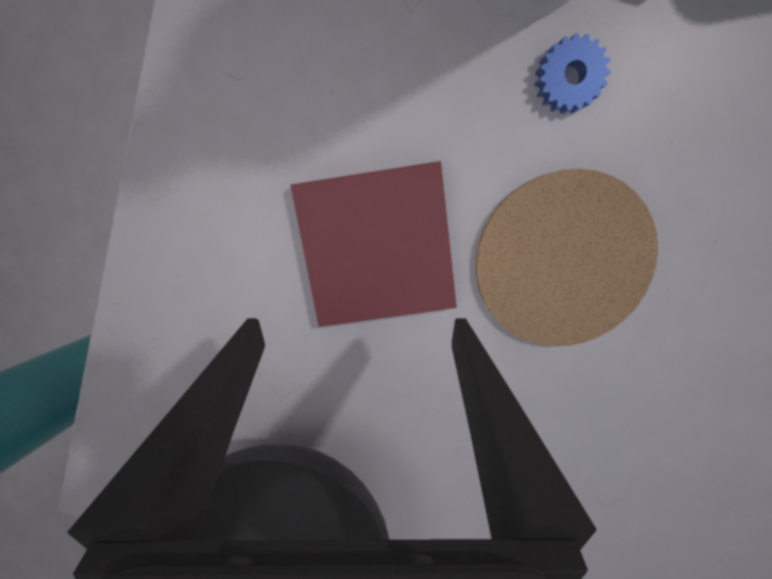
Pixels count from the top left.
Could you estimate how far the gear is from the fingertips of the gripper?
Measured from the fingertips, the gear is 15.3 centimetres away.

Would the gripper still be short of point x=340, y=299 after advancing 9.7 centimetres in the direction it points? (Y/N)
N

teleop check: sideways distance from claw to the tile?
The arm's lateral step to align the jaws with the tile is 0.7 centimetres right.

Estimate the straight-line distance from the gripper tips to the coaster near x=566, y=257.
The straight-line distance between the gripper tips and the coaster is 11.4 centimetres.

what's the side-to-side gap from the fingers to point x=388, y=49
The left-right offset of point x=388, y=49 with respect to the end effector is 1.3 centimetres right.

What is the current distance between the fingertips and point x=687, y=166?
From the end effector fingertips to point x=687, y=166 it is 17.8 centimetres.

